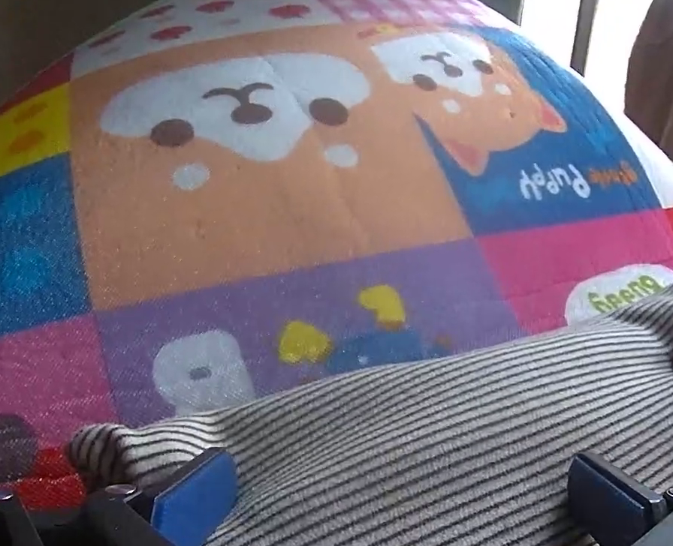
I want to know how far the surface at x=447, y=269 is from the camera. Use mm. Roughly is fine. It's 278 mm away.
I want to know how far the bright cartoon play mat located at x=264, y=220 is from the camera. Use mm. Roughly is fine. It's 258 mm away.
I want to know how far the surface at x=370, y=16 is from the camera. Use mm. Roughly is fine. It's 404 mm away.
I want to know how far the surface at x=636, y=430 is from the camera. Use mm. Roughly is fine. It's 150 mm away.
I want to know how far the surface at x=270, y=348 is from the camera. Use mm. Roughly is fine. It's 223 mm away.
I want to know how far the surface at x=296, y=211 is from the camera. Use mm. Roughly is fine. It's 266 mm away.
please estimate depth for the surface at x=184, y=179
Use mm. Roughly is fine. Its depth is about 260 mm.
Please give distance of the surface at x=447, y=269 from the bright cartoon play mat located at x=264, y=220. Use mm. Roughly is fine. That's roughly 93 mm.
